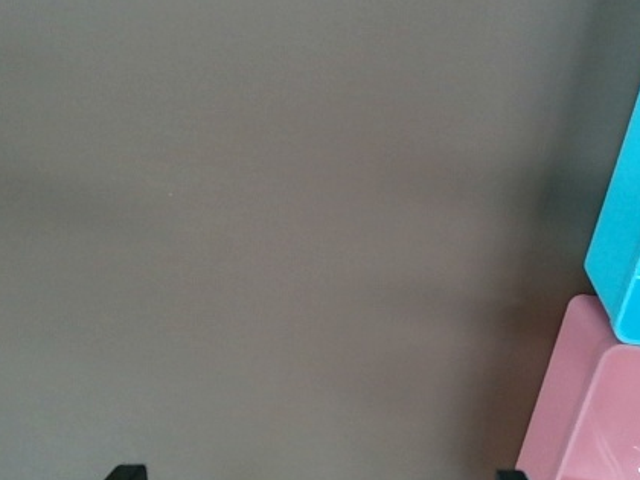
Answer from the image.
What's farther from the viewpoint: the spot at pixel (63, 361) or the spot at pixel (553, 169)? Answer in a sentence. In this photo, of the spot at pixel (63, 361) and the spot at pixel (553, 169), the more distant one is the spot at pixel (63, 361).
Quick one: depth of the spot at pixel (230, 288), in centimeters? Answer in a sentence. The distance between the lens and the spot at pixel (230, 288) is 52.1 centimeters.
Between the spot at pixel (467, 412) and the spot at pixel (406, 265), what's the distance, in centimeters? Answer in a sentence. The straight-line distance between the spot at pixel (467, 412) and the spot at pixel (406, 265) is 16.6 centimeters.
